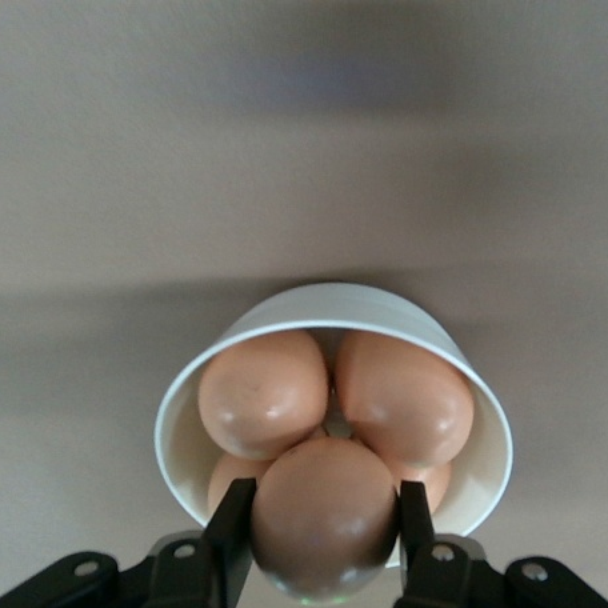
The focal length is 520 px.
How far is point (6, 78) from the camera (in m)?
0.16
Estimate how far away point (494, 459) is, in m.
0.19
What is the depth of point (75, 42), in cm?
15.2
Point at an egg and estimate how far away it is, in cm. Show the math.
Location: (323, 518)
Endpoints: (323, 438), (323, 600)
Size in the image = 600 - 438 = 162 px
Physical size ≈ 4.3 cm
Distance from the camera = focal length × physical size / size in the image = 520 × 4.3 / 162 = 13.8 cm
